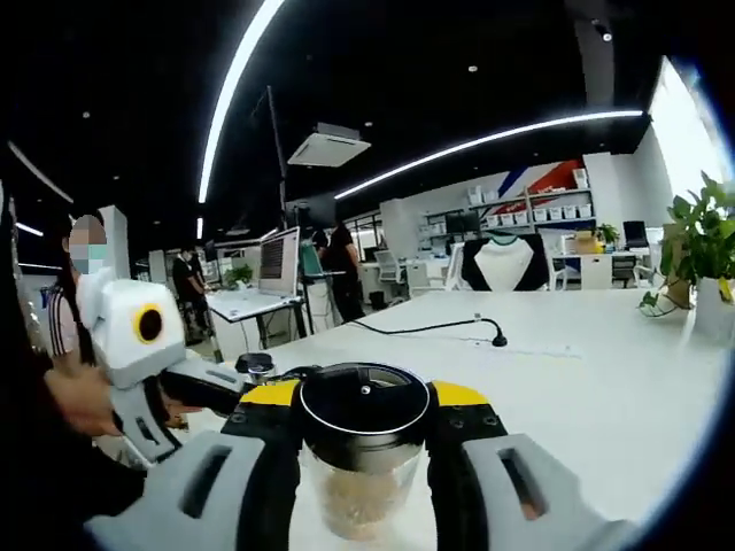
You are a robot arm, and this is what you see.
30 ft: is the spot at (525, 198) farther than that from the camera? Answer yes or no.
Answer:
no
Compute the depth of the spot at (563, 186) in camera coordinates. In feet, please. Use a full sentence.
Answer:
Judging by eye, the spot at (563, 186) is 11.0 ft from the camera.
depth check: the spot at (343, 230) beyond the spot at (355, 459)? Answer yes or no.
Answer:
yes
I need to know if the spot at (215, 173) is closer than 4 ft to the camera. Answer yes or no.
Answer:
no
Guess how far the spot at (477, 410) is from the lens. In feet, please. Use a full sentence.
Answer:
The distance between the lens and the spot at (477, 410) is 0.2 ft.
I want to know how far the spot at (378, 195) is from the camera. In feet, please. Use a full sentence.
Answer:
The spot at (378, 195) sits 19.2 ft from the camera.
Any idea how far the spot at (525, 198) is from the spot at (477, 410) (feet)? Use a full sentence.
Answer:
The estimated distance from the spot at (477, 410) to the spot at (525, 198) is 17.3 ft.
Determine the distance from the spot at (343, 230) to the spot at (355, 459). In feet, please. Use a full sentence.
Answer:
As the crow flies, the spot at (343, 230) to the spot at (355, 459) is 7.7 ft.
